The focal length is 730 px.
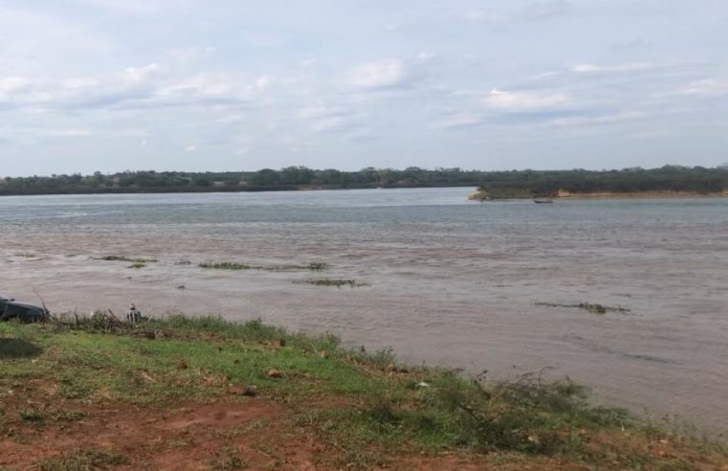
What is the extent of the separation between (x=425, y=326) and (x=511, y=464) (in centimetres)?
1047

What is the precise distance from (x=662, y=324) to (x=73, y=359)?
13.7 metres

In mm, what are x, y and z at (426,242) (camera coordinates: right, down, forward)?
(3637, 420, 42906)

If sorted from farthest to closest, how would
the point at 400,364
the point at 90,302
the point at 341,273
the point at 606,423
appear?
the point at 341,273 → the point at 90,302 → the point at 400,364 → the point at 606,423

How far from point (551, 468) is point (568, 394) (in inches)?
145

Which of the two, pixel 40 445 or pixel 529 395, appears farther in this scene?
pixel 529 395

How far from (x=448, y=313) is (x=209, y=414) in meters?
11.9

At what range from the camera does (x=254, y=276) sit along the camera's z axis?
27.7 meters

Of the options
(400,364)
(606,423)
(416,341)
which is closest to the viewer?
(606,423)

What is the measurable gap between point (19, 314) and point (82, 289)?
10719 mm

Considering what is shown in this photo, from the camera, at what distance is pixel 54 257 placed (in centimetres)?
3644

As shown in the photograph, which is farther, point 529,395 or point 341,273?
point 341,273

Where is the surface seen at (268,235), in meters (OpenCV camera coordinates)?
(-6.58, 0.03, 50.50)

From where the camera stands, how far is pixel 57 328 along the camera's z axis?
12586 mm

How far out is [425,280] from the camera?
26.1m

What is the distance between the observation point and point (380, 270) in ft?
96.4

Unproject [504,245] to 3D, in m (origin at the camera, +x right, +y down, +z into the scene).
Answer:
(7.83, 0.56, 40.88)

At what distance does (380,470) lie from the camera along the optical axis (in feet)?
20.4

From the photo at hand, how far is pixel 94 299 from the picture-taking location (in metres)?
21.9

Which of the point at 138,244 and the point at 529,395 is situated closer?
the point at 529,395

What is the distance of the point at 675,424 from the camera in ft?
31.2

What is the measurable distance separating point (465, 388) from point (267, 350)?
3360 millimetres

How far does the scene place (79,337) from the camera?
1167 cm
